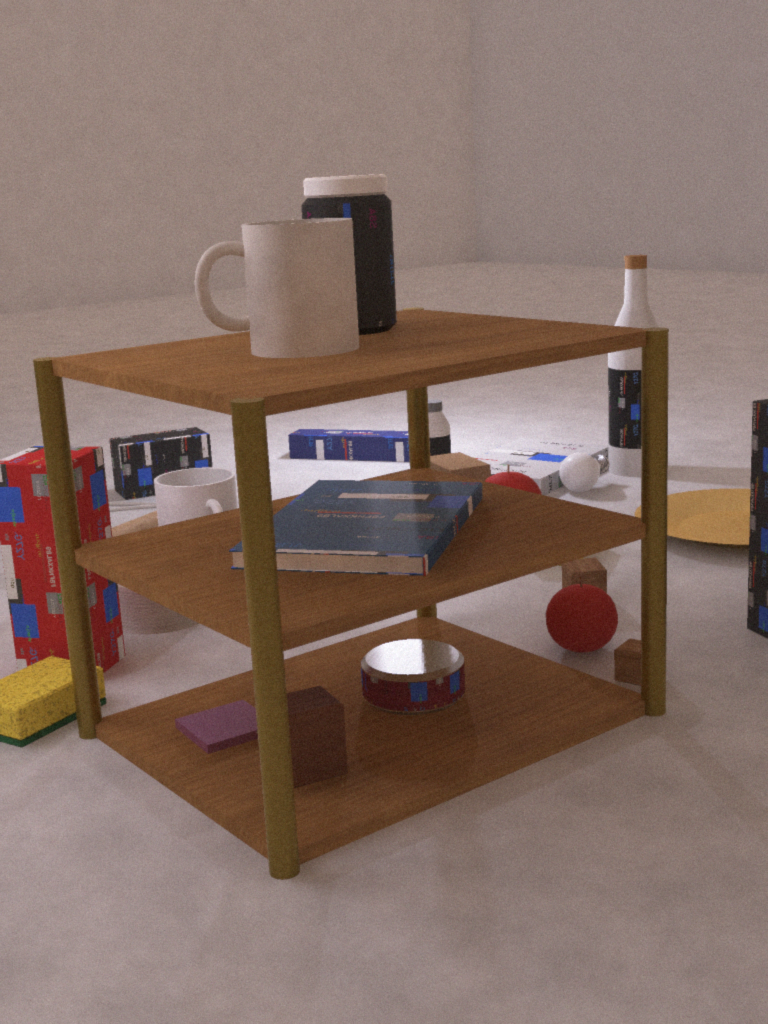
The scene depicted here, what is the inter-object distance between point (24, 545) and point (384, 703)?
1.160 ft

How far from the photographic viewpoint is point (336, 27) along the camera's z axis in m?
5.142

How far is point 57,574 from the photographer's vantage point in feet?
3.680

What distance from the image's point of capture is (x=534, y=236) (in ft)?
17.953

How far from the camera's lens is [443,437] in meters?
1.786

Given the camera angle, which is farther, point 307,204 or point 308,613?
point 307,204

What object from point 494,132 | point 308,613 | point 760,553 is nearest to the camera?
point 308,613

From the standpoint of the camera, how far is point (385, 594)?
2.800 feet

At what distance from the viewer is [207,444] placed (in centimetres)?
183.7

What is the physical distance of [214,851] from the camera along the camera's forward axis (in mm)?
854

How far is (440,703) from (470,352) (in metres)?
0.297

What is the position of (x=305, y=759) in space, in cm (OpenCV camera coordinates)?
(-5.6, 17.6, 90.9)

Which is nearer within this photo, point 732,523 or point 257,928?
point 257,928

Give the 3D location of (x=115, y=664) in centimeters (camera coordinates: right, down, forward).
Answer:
(-25.1, 14.2, 119.4)

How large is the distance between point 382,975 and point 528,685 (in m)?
0.391

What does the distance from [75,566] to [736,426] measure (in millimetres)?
1361

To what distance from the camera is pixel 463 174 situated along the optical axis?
5661mm
